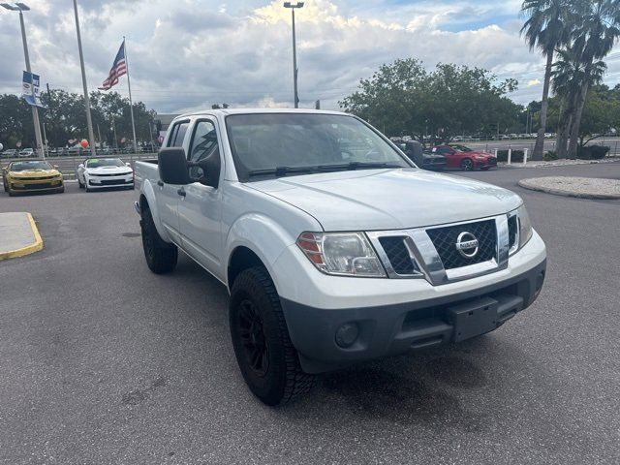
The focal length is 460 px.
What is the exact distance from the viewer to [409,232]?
2457 mm

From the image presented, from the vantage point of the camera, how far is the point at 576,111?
104 ft

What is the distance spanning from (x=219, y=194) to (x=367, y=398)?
1776 millimetres

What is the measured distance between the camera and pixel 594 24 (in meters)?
29.6

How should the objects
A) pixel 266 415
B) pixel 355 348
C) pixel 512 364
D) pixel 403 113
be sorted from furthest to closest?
1. pixel 403 113
2. pixel 512 364
3. pixel 266 415
4. pixel 355 348

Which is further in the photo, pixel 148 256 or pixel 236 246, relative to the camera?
pixel 148 256

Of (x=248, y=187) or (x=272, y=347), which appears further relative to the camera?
(x=248, y=187)

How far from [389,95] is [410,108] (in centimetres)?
188

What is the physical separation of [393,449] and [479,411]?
68 centimetres

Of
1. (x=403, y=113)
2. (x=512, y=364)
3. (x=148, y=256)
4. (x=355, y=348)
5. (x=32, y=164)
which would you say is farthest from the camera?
(x=403, y=113)

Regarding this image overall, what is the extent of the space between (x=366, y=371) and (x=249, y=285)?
118cm

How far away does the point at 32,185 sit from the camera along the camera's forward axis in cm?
1658

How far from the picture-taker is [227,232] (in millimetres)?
3287

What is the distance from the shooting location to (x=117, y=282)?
18.6 ft

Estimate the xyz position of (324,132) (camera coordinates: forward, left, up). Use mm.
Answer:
(4012, -122, 868)

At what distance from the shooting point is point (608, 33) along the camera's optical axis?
29.8 m

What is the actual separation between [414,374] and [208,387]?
1434mm

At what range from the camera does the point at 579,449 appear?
2461 millimetres

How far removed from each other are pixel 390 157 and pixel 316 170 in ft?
2.91

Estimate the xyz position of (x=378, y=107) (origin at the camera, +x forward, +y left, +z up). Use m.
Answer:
(33.00, -4.86, 8.94)

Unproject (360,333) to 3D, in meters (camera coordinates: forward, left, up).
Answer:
(2.38, -0.26, -0.52)

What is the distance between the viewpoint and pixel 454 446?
251 cm

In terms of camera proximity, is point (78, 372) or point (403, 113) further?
point (403, 113)
